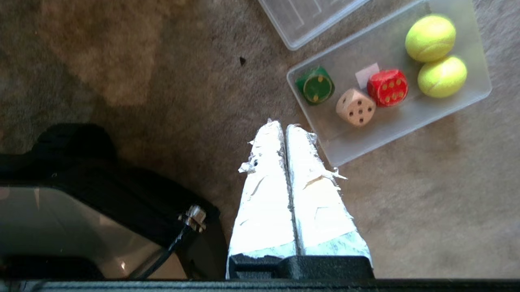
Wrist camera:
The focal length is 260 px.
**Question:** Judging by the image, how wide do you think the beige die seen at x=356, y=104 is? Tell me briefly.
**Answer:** The beige die seen at x=356, y=104 is approximately 61 millimetres in width.

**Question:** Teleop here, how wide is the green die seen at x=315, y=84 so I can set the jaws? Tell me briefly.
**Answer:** To grasp the green die seen at x=315, y=84, the gripper must open about 49 millimetres.

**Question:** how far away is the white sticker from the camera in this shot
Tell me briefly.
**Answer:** The camera is separated from the white sticker by 453 millimetres.

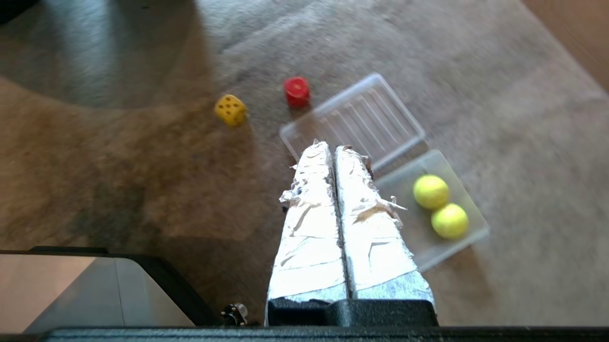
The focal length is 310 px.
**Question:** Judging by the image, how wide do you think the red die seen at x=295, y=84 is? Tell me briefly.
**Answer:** The red die seen at x=295, y=84 is approximately 50 millimetres in width.

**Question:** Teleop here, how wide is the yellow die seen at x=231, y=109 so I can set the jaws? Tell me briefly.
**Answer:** To grasp the yellow die seen at x=231, y=109, the gripper must open about 66 millimetres.

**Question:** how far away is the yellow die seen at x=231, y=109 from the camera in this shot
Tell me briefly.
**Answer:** The camera is separated from the yellow die seen at x=231, y=109 by 638 millimetres.

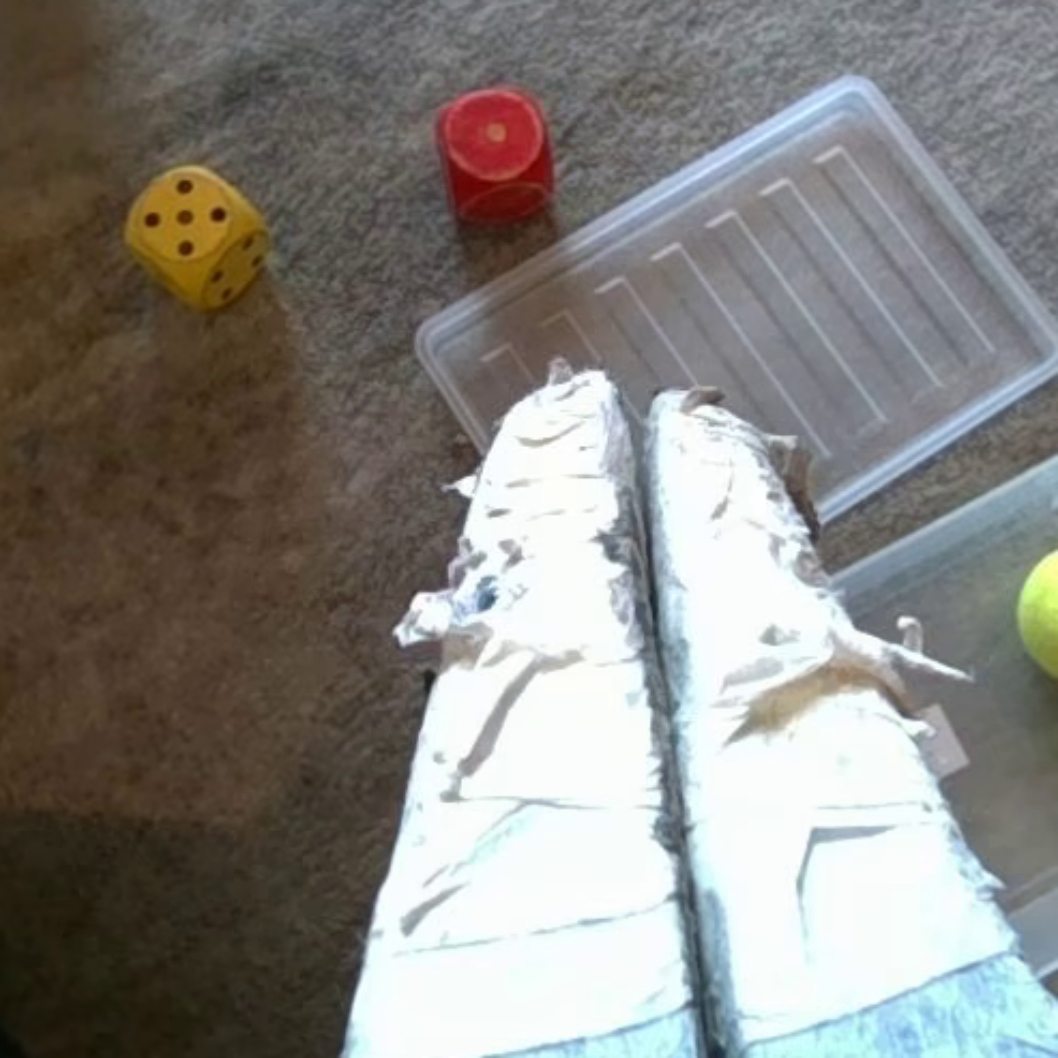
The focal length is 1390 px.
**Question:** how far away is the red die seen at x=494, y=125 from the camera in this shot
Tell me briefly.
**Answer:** The camera is separated from the red die seen at x=494, y=125 by 654 millimetres.

